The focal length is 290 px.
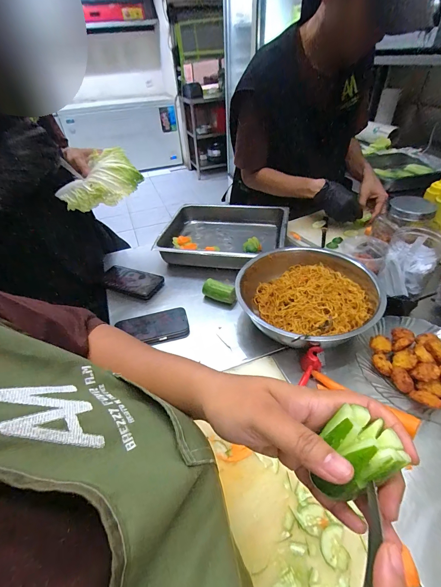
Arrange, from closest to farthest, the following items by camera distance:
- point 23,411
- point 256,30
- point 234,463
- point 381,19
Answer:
point 23,411 → point 234,463 → point 381,19 → point 256,30

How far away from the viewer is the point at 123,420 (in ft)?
0.607

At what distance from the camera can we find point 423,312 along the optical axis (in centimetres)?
60.7

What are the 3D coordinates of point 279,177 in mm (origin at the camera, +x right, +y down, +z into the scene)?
(178, -352, 865)

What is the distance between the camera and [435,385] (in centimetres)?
42.5

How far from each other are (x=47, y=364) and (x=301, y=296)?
471 mm

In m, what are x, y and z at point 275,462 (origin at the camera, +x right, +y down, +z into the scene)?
(0.075, 0.228, 0.385)

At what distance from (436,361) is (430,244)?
8.64 inches

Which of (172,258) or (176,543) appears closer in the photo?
(176,543)

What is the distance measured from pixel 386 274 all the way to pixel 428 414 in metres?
0.283

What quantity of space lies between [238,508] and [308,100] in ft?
3.266

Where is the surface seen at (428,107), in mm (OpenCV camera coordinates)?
(976, -873, 1335)

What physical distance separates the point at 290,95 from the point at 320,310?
683 mm

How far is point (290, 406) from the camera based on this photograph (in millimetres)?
180

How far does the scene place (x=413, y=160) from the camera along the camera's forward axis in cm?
111.1

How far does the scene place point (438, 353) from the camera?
45.0 centimetres

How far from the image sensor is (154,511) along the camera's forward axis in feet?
0.455

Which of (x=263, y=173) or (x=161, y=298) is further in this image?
(x=263, y=173)

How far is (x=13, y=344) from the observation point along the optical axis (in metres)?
0.176

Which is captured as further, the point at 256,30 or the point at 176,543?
the point at 256,30

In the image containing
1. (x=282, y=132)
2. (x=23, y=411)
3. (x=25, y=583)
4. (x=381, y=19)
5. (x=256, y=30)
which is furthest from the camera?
(x=256, y=30)

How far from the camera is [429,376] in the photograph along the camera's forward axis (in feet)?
1.413

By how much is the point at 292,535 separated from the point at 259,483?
0.061 meters
